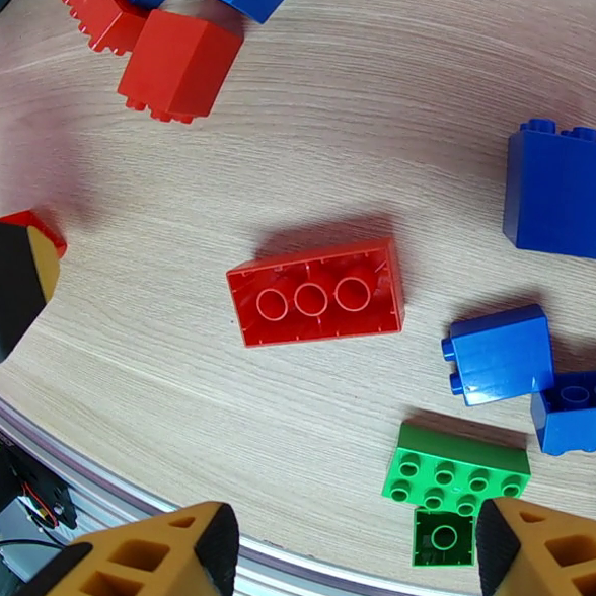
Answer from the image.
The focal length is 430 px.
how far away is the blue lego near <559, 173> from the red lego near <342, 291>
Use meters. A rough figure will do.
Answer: Looks like 0.09 m.
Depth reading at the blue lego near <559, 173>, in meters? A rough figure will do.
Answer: Depth: 0.12 m.
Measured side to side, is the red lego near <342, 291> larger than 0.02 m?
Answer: Yes.
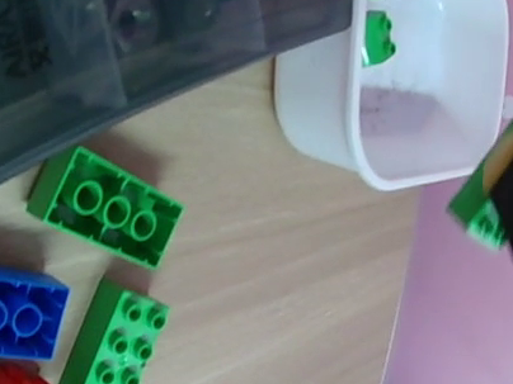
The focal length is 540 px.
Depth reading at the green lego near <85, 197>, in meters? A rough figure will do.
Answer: Depth: 0.21 m.
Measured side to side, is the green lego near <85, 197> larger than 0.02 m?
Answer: Yes.
